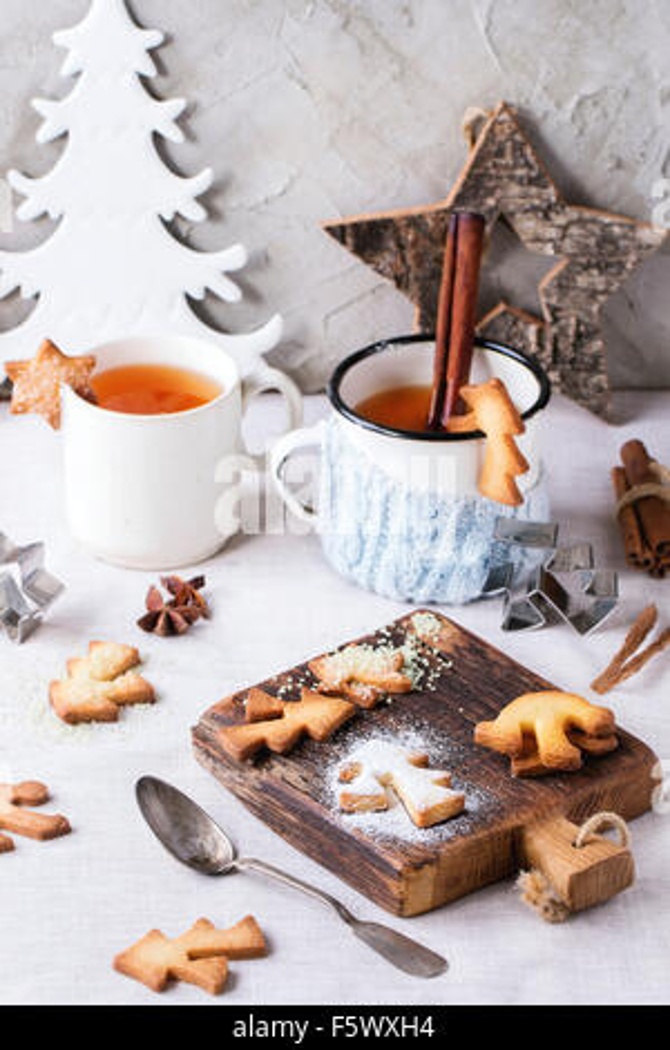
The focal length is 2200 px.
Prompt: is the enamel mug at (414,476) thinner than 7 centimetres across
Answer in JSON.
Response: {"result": false}

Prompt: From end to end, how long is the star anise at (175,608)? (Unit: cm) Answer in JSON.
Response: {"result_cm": 2.7}

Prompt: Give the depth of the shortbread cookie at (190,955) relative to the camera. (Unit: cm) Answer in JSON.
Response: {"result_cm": 63.2}

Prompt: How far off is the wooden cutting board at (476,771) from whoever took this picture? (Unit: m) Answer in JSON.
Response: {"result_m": 0.682}

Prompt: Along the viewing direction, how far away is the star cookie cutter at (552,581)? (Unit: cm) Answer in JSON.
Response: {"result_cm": 77.7}

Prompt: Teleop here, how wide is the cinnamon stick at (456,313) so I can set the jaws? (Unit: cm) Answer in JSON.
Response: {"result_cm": 1.3}

